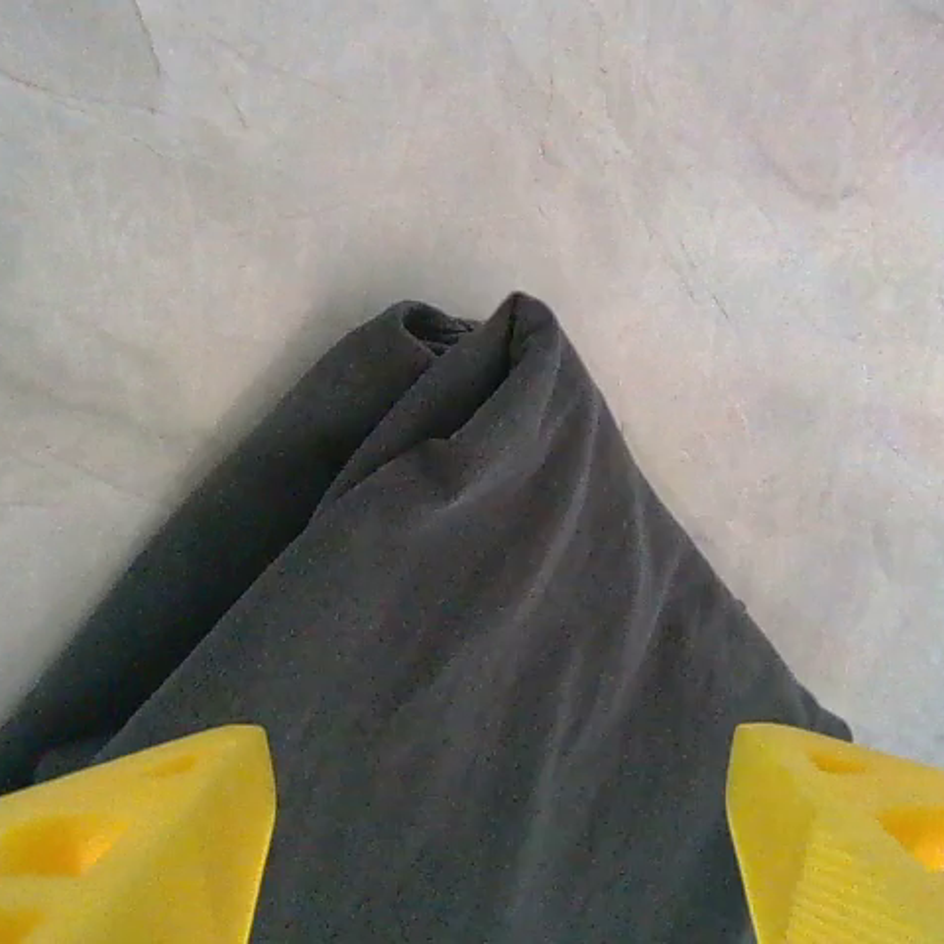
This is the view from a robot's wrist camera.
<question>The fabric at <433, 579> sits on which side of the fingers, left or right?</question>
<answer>left</answer>
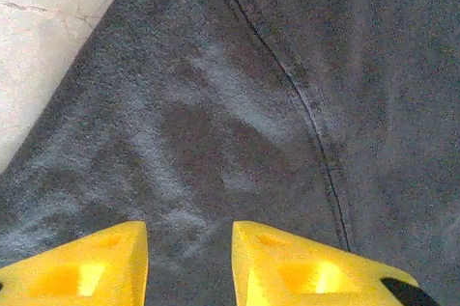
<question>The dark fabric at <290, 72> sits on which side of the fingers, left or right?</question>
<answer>right</answer>
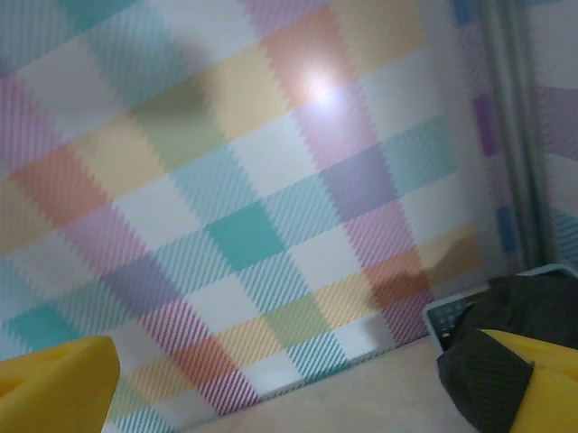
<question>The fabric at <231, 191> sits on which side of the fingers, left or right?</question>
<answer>left</answer>
